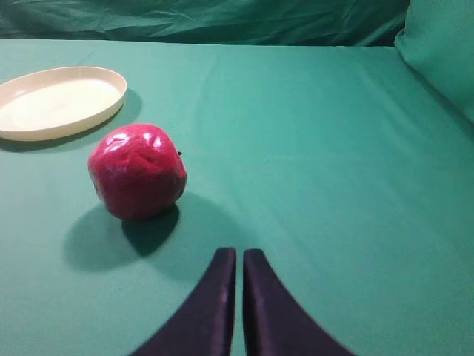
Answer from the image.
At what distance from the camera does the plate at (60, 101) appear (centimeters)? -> 50.7 centimeters.
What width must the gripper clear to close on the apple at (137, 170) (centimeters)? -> 7.1 centimeters.
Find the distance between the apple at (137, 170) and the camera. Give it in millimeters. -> 275 millimeters.
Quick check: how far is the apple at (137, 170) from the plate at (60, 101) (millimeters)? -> 302 millimeters.
